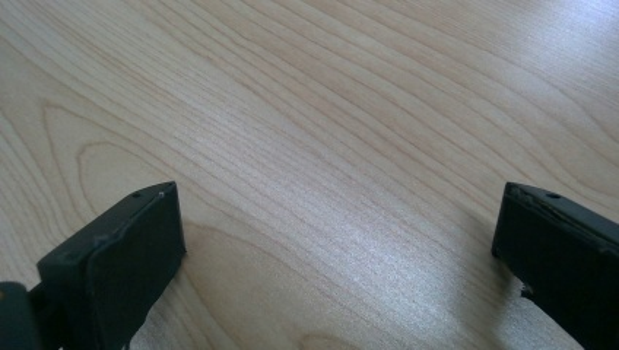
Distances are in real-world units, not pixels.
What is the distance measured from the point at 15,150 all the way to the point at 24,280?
1.97 inches

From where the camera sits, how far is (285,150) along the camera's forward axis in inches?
4.43

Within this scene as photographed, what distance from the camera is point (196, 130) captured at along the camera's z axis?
116 mm

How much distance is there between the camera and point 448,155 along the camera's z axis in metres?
0.11

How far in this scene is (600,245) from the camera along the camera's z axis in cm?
5.7

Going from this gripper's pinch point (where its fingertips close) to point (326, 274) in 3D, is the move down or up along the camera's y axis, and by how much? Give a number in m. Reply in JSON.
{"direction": "down", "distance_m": 0.023}

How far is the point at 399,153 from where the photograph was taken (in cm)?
11.2

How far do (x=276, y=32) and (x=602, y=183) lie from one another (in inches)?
5.30

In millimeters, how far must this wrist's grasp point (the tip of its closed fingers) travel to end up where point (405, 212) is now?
25

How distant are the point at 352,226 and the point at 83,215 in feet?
0.28

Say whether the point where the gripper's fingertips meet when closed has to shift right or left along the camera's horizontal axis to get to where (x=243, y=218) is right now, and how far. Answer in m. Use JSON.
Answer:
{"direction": "left", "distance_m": 0.030}

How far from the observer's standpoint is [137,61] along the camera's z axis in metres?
0.13

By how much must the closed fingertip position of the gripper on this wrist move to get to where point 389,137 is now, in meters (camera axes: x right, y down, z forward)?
(0.020, -0.020, 0.002)

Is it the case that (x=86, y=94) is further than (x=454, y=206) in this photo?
Yes

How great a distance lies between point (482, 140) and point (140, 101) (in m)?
0.13

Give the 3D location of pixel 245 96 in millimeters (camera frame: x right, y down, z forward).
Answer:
(-24, -30, 123)

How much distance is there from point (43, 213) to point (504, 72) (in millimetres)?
177

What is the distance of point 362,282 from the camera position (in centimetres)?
9.3

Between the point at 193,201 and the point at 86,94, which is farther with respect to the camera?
the point at 86,94

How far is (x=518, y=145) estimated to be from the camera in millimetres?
113

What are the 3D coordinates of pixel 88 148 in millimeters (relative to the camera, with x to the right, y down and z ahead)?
(-79, -10, 114)

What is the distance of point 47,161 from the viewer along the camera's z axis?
11.1 centimetres

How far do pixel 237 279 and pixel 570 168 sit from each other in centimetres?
11.7

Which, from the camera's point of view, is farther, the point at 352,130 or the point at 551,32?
the point at 551,32

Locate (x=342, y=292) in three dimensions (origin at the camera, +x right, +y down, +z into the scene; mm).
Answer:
(10, 34, 92)
